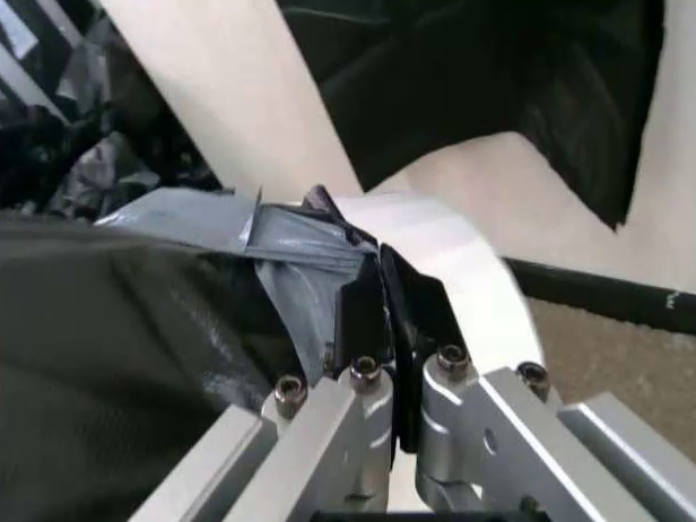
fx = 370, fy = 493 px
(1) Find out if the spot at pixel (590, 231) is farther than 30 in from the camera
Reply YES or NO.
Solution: NO.
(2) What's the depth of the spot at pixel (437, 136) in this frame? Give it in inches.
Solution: 15.7 in.
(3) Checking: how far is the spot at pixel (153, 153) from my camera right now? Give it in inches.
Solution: 27.2 in.
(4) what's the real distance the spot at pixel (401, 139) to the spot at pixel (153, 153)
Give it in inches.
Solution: 20.6 in.
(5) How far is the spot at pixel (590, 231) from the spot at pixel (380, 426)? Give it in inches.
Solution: 16.8 in.
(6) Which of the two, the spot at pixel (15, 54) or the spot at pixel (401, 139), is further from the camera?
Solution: The spot at pixel (15, 54).
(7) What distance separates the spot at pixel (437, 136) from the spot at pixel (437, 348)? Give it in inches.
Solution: 13.2 in.
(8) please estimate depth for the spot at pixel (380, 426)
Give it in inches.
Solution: 3.4 in.
